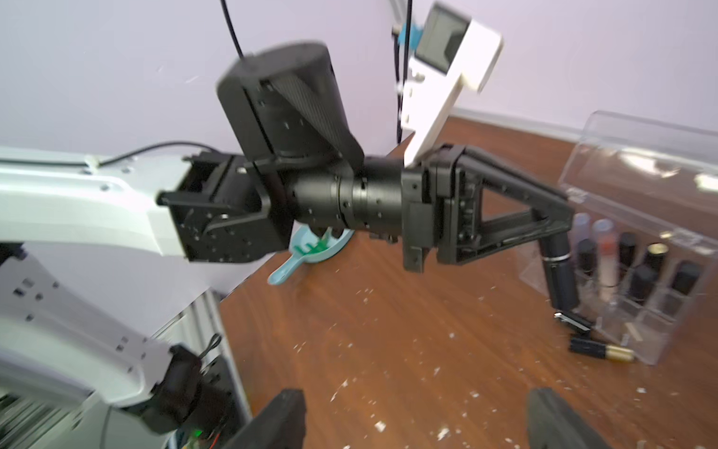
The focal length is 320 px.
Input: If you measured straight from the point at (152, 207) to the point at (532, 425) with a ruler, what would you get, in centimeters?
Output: 26.5 centimeters
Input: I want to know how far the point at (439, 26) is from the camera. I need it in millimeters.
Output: 190 millimeters
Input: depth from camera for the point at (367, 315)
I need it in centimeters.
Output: 53.6 centimeters
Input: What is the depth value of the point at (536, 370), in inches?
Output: 14.3 inches
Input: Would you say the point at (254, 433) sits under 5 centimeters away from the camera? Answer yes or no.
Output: No
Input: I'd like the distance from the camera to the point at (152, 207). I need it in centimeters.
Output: 25.0 centimeters
